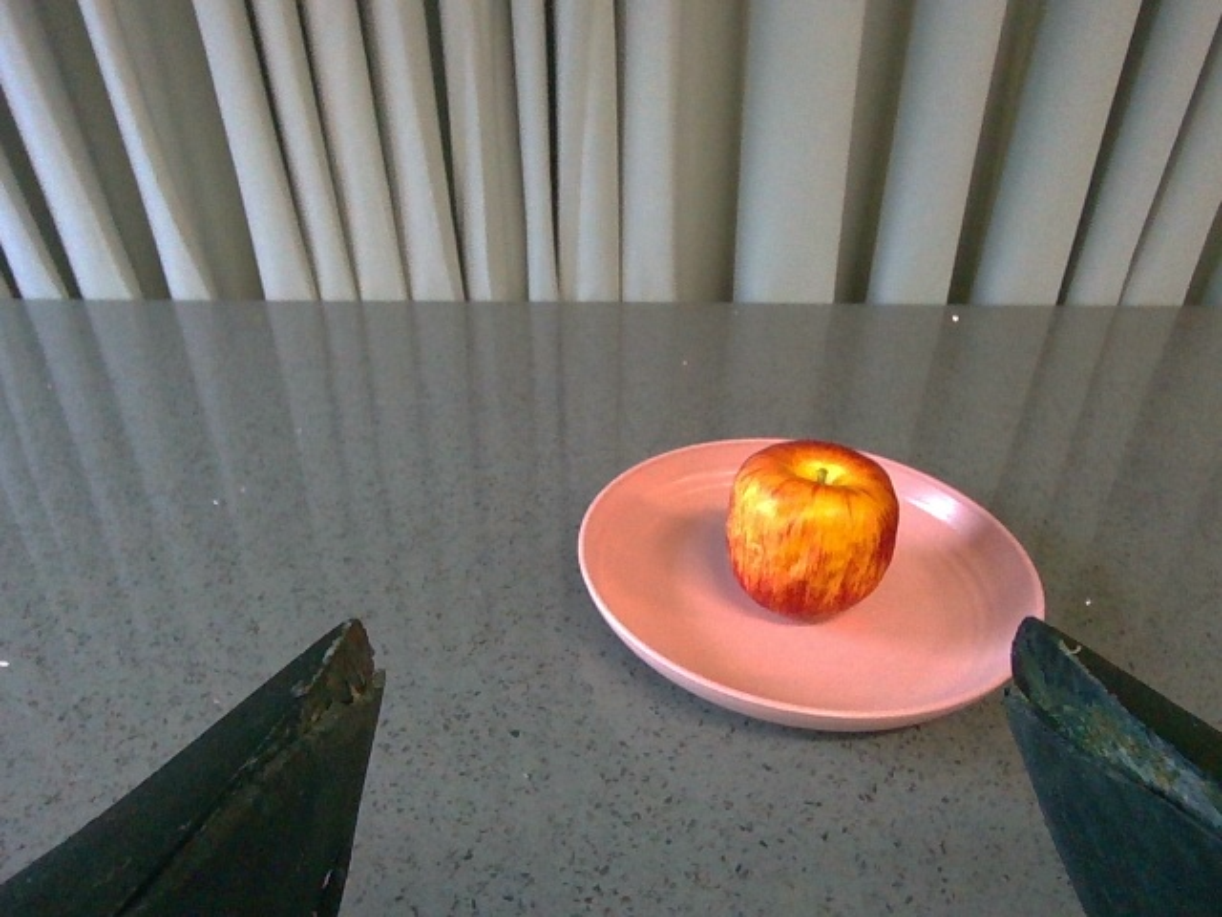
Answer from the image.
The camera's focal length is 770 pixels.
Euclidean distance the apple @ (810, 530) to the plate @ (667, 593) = 3.1 in.
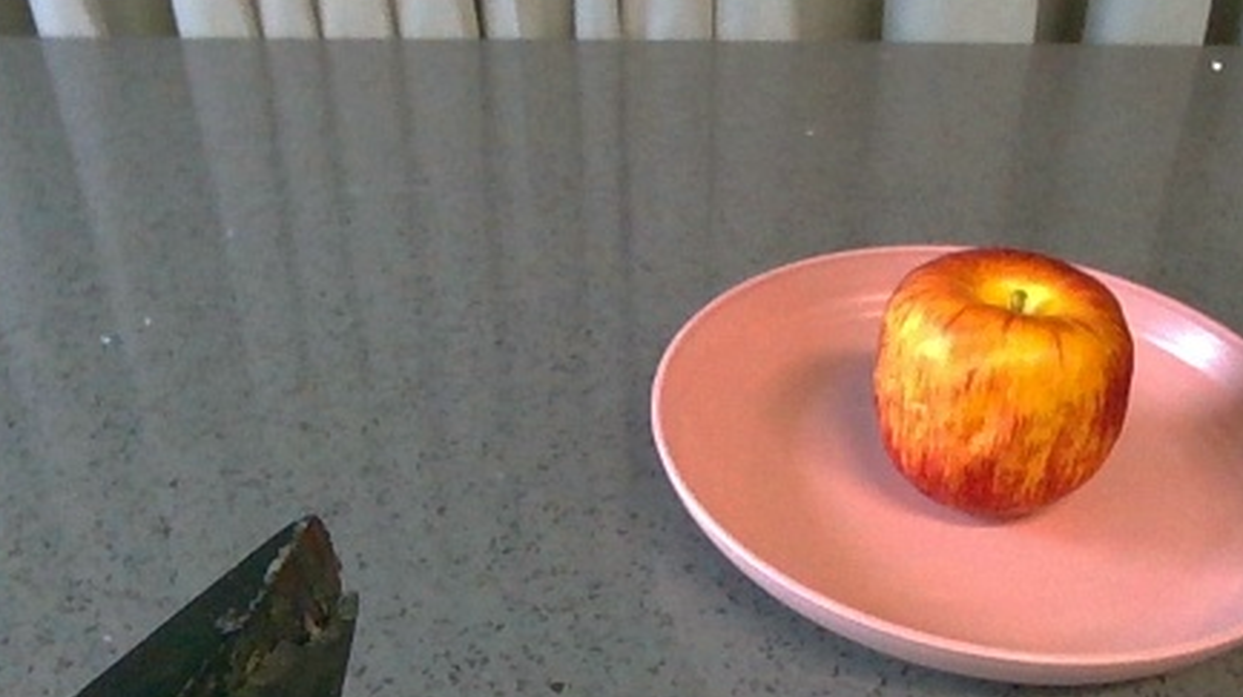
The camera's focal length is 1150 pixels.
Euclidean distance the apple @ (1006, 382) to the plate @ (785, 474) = 3.1 in.
